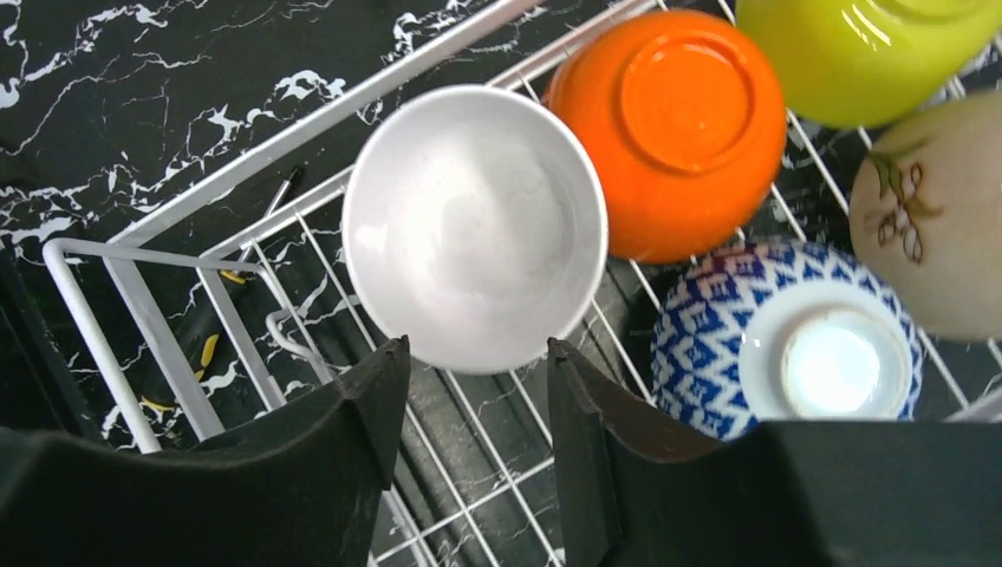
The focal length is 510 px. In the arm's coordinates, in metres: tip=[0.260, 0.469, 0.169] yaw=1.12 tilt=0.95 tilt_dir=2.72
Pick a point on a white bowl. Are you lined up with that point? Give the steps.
White bowl: at (474, 225)
Going straight down, the gripper lands at: (487, 343)
Gap right in the image ≈ -0.006 m
Gap up in the image ≈ 0.052 m
Image right, in the arm's axes = (cos(yaw), sin(yaw)) = (cos(1.12), sin(1.12)) = (0.436, 0.900)
Image up, in the arm's axes = (-sin(yaw), cos(yaw)) = (-0.900, 0.436)
Move = gap right × image right + gap up × image up = -0.006 × (0.436, 0.900) + 0.052 × (-0.900, 0.436) = (-0.049, 0.017) m
New position = tip + move = (0.260, 0.469) + (-0.049, 0.017) = (0.211, 0.486) m
Length of the move = √((-0.049)² + 0.017²) = 0.052 m
Lined up (within 0.02 m)? 0.052 ≥ 0.02, so no
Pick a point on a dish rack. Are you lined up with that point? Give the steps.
Dish rack: at (415, 530)
Going straight down, the gripper lands at: (487, 343)
Gap right in the image ≈ -0.048 m
Gap up in the image ≈ -0.110 m
Image right, in the arm's axes = (cos(yaw), sin(yaw)) = (cos(1.12), sin(1.12)) = (0.436, 0.900)
Image up, in the arm's axes = (-sin(yaw), cos(yaw)) = (-0.900, 0.436)
Move = gap right × image right + gap up × image up = -0.048 × (0.436, 0.900) + (-0.110) × (-0.900, 0.436) = (0.078, -0.091) m
New position = tip + move = (0.260, 0.469) + (0.078, -0.091) = (0.338, 0.378) m
Length of the move = √(0.078² + (-0.091)²) = 0.120 m
Lined up (within 0.02 m)? 0.120 ≥ 0.02, so no
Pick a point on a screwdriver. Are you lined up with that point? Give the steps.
Screwdriver: at (200, 331)
Going straight down, the gripper lands at: (487, 343)
Gap right in the image ≈ -0.164 m
Gap up in the image ≈ 0.006 m
Image right, in the arm's axes = (cos(yaw), sin(yaw)) = (cos(1.12), sin(1.12)) = (0.436, 0.900)
Image up, in the arm's axes = (-sin(yaw), cos(yaw)) = (-0.900, 0.436)
Move = gap right × image right + gap up × image up = -0.164 × (0.436, 0.900) + 0.006 × (-0.900, 0.436) = (-0.077, -0.145) m
New position = tip + move = (0.260, 0.469) + (-0.077, -0.145) = (0.183, 0.324) m
Length of the move = √((-0.077)² + (-0.145)²) = 0.164 m
Lined up (within 0.02 m)? 0.164 ≥ 0.02, so no
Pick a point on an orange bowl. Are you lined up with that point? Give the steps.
Orange bowl: at (665, 97)
Going straight down, the gripper lands at: (487, 343)
Gap right in the image ≈ 0.070 m
Gap up in the image ≈ 0.094 m
Image right, in the arm's axes = (cos(yaw), sin(yaw)) = (cos(1.12), sin(1.12)) = (0.436, 0.900)
Image up, in the arm's axes = (-sin(yaw), cos(yaw)) = (-0.900, 0.436)
Move = gap right × image right + gap up × image up = 0.070 × (0.436, 0.900) + 0.094 × (-0.900, 0.436) = (-0.054, 0.104) m
New position = tip + move = (0.260, 0.469) + (-0.054, 0.104) = (0.206, 0.573) m
Length of the move = √((-0.054)² + 0.104²) = 0.117 m
Lined up (within 0.02 m)? 0.117 ≥ 0.02, so no
